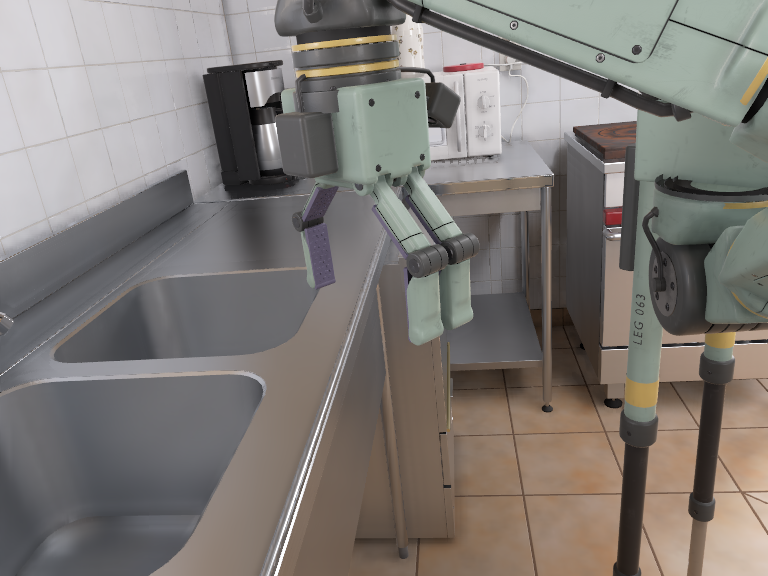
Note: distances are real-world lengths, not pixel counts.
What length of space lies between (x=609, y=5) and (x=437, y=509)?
1.52m

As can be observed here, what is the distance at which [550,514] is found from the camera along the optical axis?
171.1cm

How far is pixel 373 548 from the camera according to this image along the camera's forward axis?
65.42 inches

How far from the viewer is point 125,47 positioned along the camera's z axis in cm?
167.4

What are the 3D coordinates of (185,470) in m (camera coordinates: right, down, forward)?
(-0.307, 0.282, 0.945)

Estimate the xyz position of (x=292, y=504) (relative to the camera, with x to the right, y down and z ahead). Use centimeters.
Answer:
(-9.0, 21.2, 59.9)

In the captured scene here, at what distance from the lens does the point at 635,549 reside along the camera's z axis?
98.9 cm

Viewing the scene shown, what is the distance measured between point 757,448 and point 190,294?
1.73 meters

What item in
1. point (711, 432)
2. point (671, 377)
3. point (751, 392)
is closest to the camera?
point (711, 432)

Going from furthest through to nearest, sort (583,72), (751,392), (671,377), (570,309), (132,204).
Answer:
(570,309) > (751,392) > (671,377) > (132,204) > (583,72)

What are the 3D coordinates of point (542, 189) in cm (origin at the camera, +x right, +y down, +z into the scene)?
(48.8, -30.3, 188.4)

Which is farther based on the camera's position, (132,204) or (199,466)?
(132,204)

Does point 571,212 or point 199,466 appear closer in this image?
point 199,466

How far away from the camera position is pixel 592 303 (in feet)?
6.90

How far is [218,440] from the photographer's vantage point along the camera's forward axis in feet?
3.02

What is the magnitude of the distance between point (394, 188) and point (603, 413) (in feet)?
3.51

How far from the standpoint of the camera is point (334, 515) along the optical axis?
0.81 metres

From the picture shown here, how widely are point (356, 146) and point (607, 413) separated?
6.621ft

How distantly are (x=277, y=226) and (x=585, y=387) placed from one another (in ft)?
4.43

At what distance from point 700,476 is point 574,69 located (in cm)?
106.2

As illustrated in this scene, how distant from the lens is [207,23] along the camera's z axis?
2.26 m

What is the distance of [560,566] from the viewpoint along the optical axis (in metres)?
1.54

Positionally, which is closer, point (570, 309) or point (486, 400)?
point (486, 400)
